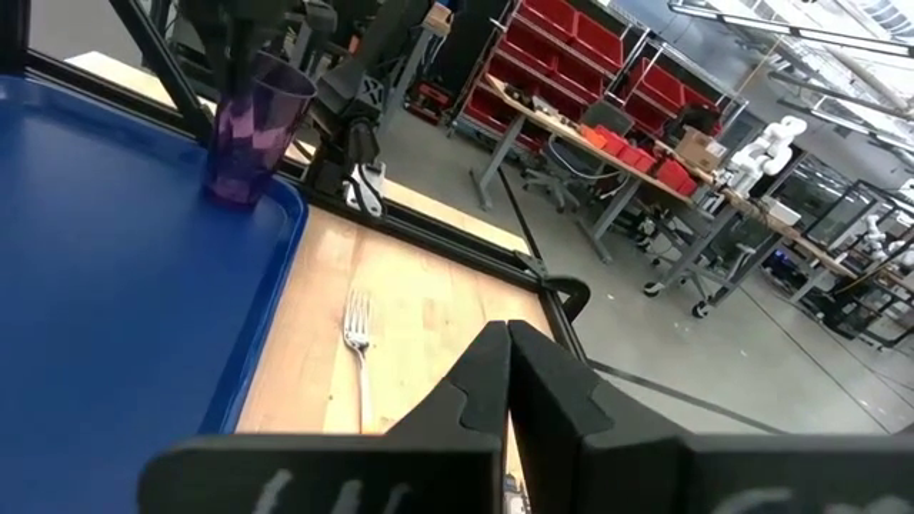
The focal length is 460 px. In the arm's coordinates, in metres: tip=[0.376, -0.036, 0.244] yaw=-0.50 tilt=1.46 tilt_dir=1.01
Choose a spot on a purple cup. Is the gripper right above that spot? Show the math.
Purple cup: at (257, 127)
Spot straight below the gripper: below the image
Offset right in the image: about -0.176 m
Offset up in the image: about 0.383 m
Image right, in the arm's axes = (cos(yaw), sin(yaw)) = (cos(-0.50), sin(-0.50)) = (0.878, -0.479)
Image up, in the arm's axes = (-sin(yaw), cos(yaw)) = (0.479, 0.878)
Move = offset right * image right + offset up * image up = -0.176 * (0.878, -0.479) + 0.383 * (0.479, 0.878) = (0.029, 0.421) m
Goal = tip + move = (0.376, -0.036) + (0.029, 0.421) = (0.405, 0.385) m
Length of the move = sqrt(0.029^2 + 0.421^2) = 0.422 m
Lined up (within 0.02 m)? 0.422 >= 0.02, so no
